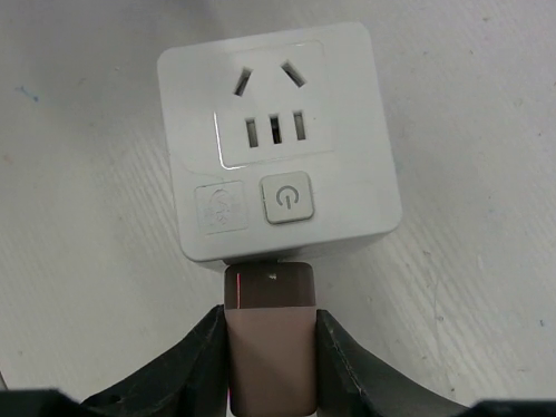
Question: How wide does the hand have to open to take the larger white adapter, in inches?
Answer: roughly 2.2 inches

